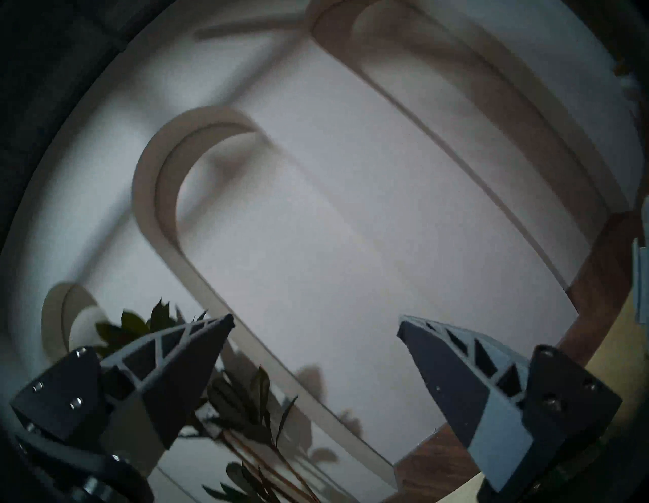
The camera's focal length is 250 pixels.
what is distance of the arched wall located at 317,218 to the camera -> That's 126.2 centimetres.
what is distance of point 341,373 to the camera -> That's 126.3 centimetres.
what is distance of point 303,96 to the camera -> That's 109.7 centimetres.
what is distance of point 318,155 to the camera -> That's 109.5 centimetres.
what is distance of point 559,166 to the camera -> That's 119.8 centimetres.
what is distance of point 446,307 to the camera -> That's 107.6 centimetres.
